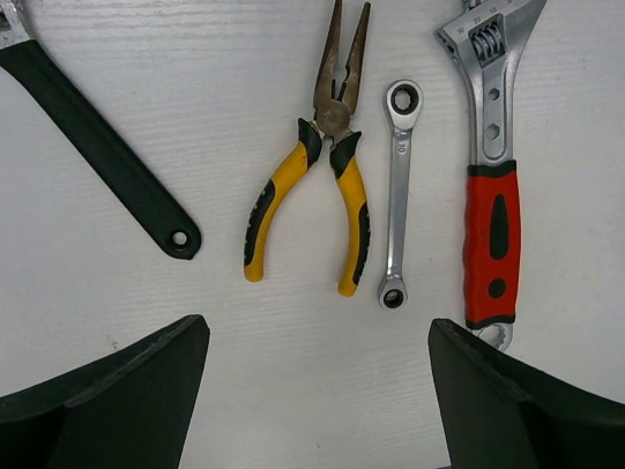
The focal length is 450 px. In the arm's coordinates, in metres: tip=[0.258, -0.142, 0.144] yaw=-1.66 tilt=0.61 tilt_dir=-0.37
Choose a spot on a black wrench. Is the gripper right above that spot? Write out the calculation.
Black wrench: pixel (96, 141)
Where the gripper would land: (284, 241)
Error right in the image ≈ -0.096 m
Error up in the image ≈ 0.058 m
Image right, in the arm's axes = (cos(yaw), sin(yaw)) = (cos(-1.66), sin(-1.66)) = (-0.089, -0.996)
Image up, in the arm's axes = (-sin(yaw), cos(yaw)) = (0.996, -0.089)
Move = error right × image right + error up × image up = -0.096 × (-0.089, -0.996) + 0.058 × (0.996, -0.089) = (0.066, 0.090) m
Target = tip + move = (0.258, -0.142) + (0.066, 0.090) = (0.324, -0.052) m
Distance to move = √(0.066² + 0.090²) = 0.112 m
Lined up (within 0.02 m)? 0.112 ≥ 0.02, so no
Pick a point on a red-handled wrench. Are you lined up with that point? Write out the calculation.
Red-handled wrench: pixel (491, 199)
Where the gripper would land: (284, 241)
Error right in the image ≈ 0.122 m
Error up in the image ≈ 0.026 m
Image right, in the arm's axes = (cos(yaw), sin(yaw)) = (cos(-1.66), sin(-1.66)) = (-0.089, -0.996)
Image up, in the arm's axes = (-sin(yaw), cos(yaw)) = (0.996, -0.089)
Move = error right × image right + error up × image up = 0.122 × (-0.089, -0.996) + 0.026 × (0.996, -0.089) = (0.015, -0.124) m
Target = tip + move = (0.258, -0.142) + (0.015, -0.124) = (0.273, -0.266) m
Distance to move = √(0.015² + (-0.124)²) = 0.125 m
Lined up (within 0.02 m)? 0.125 ≥ 0.02, so no
